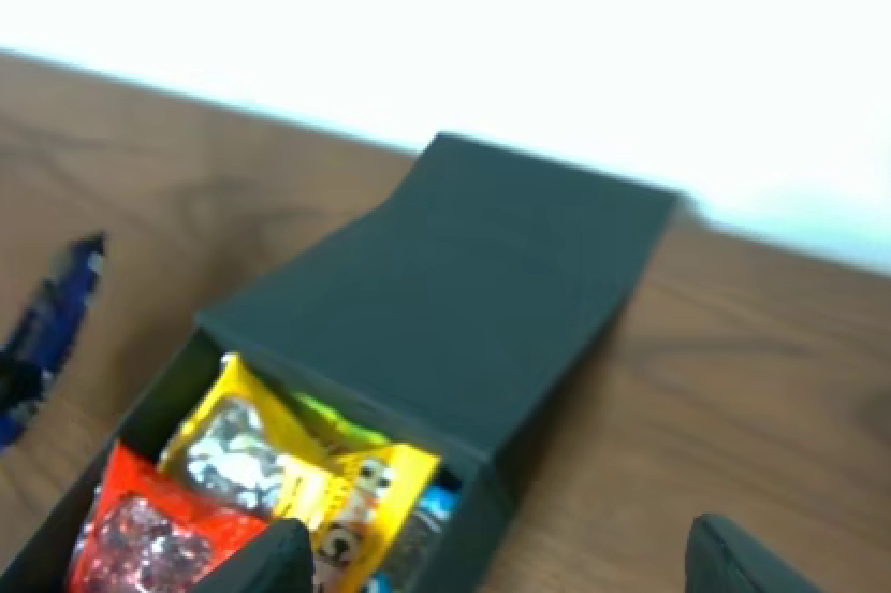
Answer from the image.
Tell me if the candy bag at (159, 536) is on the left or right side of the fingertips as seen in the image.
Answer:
Left.
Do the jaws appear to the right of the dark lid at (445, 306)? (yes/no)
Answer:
Yes.
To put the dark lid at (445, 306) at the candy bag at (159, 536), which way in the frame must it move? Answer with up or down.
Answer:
Down.
